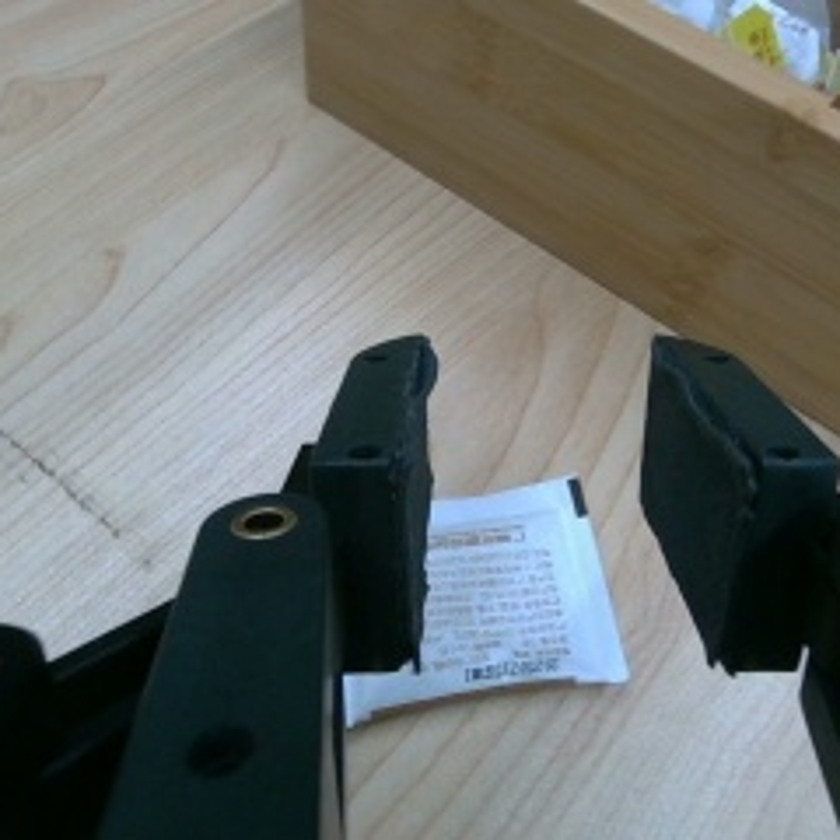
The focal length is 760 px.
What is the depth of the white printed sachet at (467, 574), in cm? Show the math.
True size: about 4.4 cm
Edge pixels: (455, 499), (487, 689)
Size in the image = sqrt((487 - 455)^2 + (689 - 499)^2) = 193 px
Distance from the camera = focal length * true size / size in the image = 760 * 4.4 / 193 = 17.3 cm
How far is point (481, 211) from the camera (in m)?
0.234
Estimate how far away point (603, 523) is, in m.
0.185
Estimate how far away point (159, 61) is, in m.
0.251
